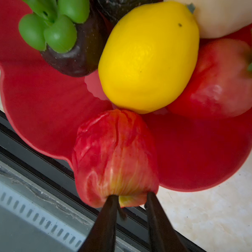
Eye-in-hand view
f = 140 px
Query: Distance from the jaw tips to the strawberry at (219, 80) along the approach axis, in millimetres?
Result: Along where the gripper points, the separation between its tips and the strawberry at (219, 80) is 35 mm.
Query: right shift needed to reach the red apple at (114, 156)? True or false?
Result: False
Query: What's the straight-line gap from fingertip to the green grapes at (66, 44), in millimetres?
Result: The green grapes at (66, 44) lies roughly 108 mm from the fingertips.
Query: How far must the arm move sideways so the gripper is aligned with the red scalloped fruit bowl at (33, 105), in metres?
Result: Centering the tool tip on the red scalloped fruit bowl at (33, 105) calls for a sideways translation of 0.094 m to the left.
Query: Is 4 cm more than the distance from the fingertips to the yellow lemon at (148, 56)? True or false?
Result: False
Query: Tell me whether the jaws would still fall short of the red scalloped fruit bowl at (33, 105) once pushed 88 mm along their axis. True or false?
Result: False
